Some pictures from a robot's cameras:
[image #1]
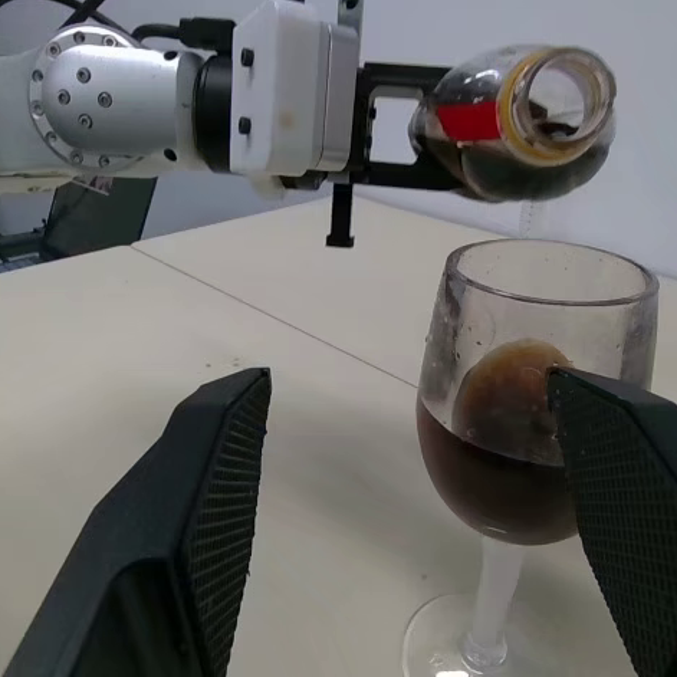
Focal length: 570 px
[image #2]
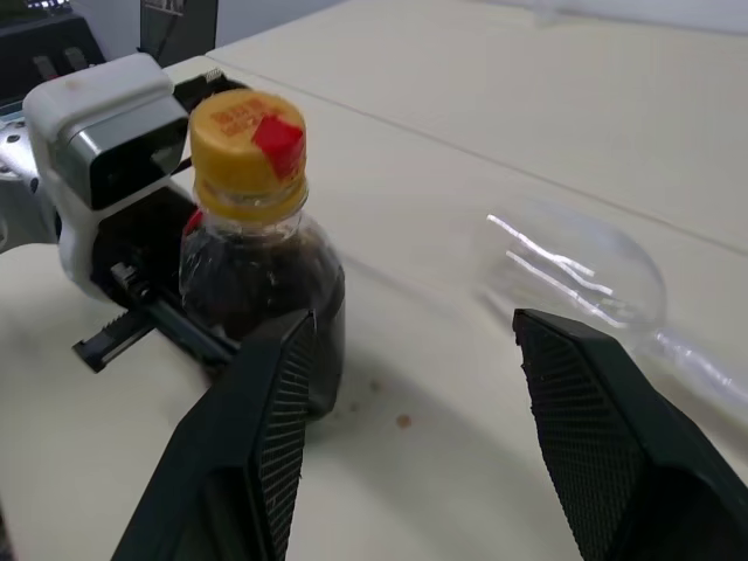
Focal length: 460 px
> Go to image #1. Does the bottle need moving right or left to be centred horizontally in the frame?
left
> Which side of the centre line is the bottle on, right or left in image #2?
left
